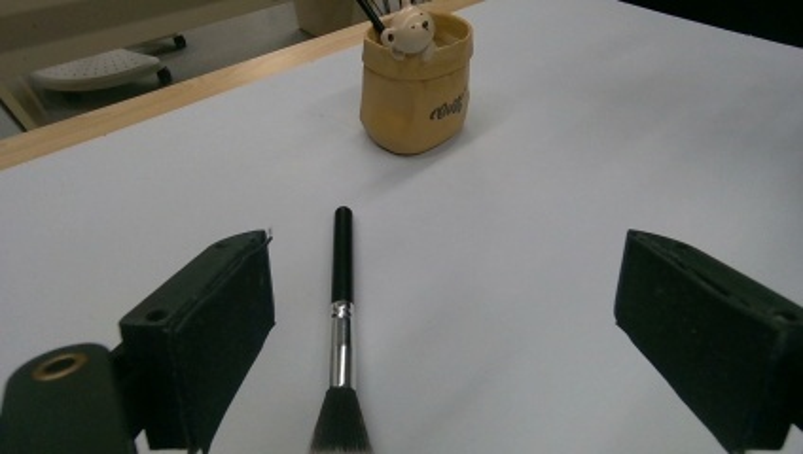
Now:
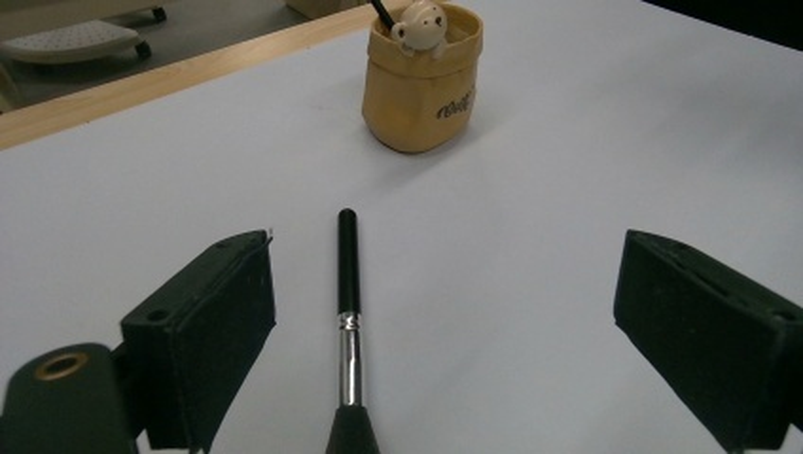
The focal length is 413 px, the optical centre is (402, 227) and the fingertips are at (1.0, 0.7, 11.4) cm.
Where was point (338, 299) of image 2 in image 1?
[331, 293]
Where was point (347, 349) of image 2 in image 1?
[338, 335]
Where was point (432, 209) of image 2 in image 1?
[427, 206]
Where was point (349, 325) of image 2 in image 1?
[341, 313]
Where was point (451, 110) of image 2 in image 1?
[444, 112]
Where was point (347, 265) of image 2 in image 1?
[341, 260]
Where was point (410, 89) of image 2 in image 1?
[402, 92]
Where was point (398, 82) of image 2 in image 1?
[391, 86]
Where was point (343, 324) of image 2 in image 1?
[335, 312]
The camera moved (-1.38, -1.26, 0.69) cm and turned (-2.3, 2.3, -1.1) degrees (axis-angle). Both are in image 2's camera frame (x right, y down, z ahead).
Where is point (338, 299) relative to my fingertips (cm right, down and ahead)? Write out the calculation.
Same point in image 1: (331, 293)
Lens distortion: small
Without the rotation = (331, 293) rotated by (2.3, -2.3, 1.1) degrees = (313, 275)
Disparity in x = 313 − 338 = -25 px
Pixels from centre = 313 − 402 = -89 px
Depth = (focal length × move right − pixels from centre × move ahead) ÷ disparity = (413 × (-1.38) − (-89) × 0.69) ÷ (-25) = (-569.94 − (-61.41)) ÷ (-25) = -508.53 ÷ (-25) = 20.3 cm
Right of the camera = (x − centre x) × depth ÷ focal length = (338 − 402) × 20.3 ÷ 413 = -3.1 cm
Down from the camera = (y − centre y) × depth ÷ focal length = (299 − 227) × 20.3 ÷ 413 = 3.5 cm
From the fingertips = (right, down, depth) − fingertips = (-3.1, 3.5, 20.3) − (1.0, 0.7, 11.4) = (-4.1, 2.8, 8.9) cm
Between the fingers? no
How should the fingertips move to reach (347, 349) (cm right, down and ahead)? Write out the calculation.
Same point in image 1: (338, 335)
Lens distortion: small
Without the rotation = (338, 335) rotated by (2.3, -2.3, 1.1) degrees = (320, 317)
Disparity in y = 317 − 349 = -32 px
Pixels from centre = 317 − 227 = 90 px
Depth = (focal length × move down − pixels from centre × move ahead) ÷ disparity = (413 × (-1.26) − 90 × 0.69) ÷ (-32) = (-520.38 − 62.1) ÷ (-32) = -582.48 ÷ (-32) = 18.2 cm
Right of the camera = (x − centre x) × depth ÷ focal length = (347 − 402) × 18.2 ÷ 413 = -2.4 cm
Down from the camera = (y − centre y) × depth ÷ focal length = (349 − 227) × 18.2 ÷ 413 = 5.4 cm
From the fingertips = (right, down, depth) − fingertips = (-2.4, 5.4, 18.2) − (1.0, 0.7, 11.4) = (-3.4, 4.7, 6.8) cm
Between the fingers? no
